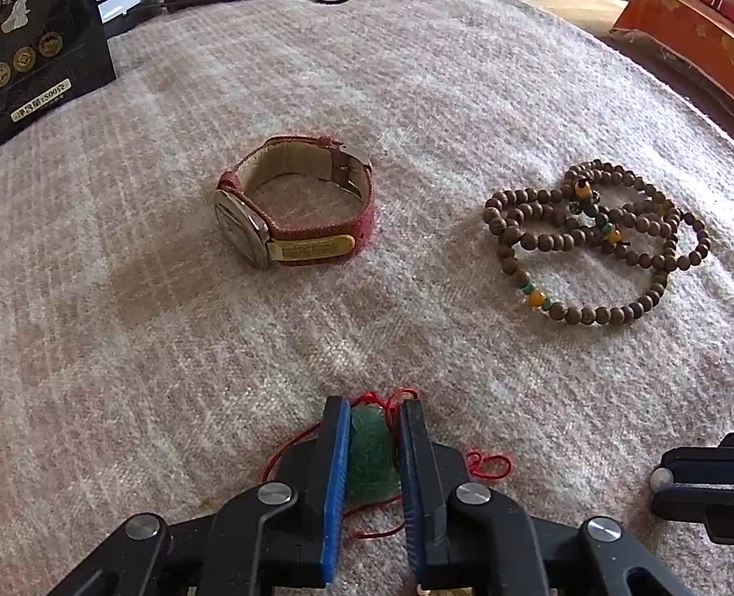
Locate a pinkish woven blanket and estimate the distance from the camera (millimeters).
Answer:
(159, 351), 130 millimeters

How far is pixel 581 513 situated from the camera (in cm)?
10.9

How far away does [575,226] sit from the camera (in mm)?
168

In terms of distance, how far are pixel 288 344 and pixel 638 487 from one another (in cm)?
12.7

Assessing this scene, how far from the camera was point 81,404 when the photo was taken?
4.59 inches

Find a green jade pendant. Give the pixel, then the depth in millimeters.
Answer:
(372, 459), 115 millimeters

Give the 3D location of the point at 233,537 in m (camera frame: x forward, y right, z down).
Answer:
(0.067, -0.024, 0.043)

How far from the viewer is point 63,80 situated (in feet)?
0.669

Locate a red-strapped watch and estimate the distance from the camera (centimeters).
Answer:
(292, 201), 16.7 centimeters

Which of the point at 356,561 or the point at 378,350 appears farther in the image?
the point at 378,350

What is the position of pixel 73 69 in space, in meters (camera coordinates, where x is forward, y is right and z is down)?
(0.205, -0.194, -0.151)

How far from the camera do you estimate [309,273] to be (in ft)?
0.489

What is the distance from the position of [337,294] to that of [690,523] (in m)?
0.155

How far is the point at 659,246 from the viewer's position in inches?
6.69

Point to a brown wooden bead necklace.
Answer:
[599, 243]

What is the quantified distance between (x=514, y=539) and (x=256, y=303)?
0.354 feet

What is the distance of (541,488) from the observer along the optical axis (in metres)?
0.113

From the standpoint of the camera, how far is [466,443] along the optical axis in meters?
0.121

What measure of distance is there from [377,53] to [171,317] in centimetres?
21.1

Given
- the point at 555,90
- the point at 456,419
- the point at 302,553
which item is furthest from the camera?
the point at 555,90

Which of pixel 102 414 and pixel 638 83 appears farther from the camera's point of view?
pixel 638 83

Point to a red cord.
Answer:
(491, 466)
